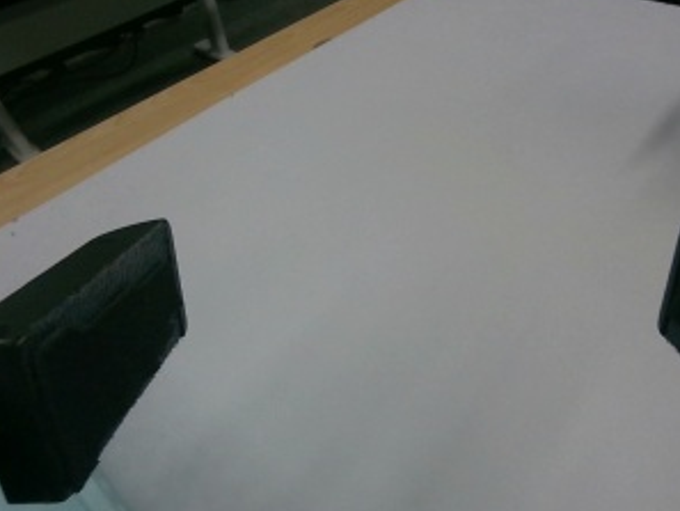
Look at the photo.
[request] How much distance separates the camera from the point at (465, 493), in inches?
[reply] Around 8.6 inches.
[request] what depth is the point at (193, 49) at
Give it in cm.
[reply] It's roughly 209.0 centimeters from the lens.
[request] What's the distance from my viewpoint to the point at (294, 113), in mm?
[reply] It's 444 millimeters away.
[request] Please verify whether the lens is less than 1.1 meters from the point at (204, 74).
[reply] Yes
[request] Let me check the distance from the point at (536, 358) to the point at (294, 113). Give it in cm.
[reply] I'd say 29.7 centimeters.
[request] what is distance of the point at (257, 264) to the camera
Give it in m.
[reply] The depth is 0.328 meters.
